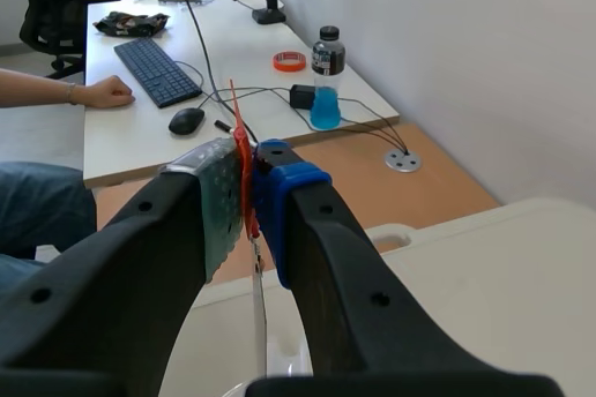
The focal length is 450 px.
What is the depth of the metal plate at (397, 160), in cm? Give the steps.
Real size ≈ 7.3 cm
Opposite edges: (384, 158), (421, 164)
Apparent size = √((421 - 384)² + (164 - 158)²) = 37 px
Depth = focal length · real size / apparent size = 450 · 7.3 / 37 = 88.8 cm
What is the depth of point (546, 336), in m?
0.375
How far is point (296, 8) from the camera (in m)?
1.604
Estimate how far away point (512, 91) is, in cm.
74.9
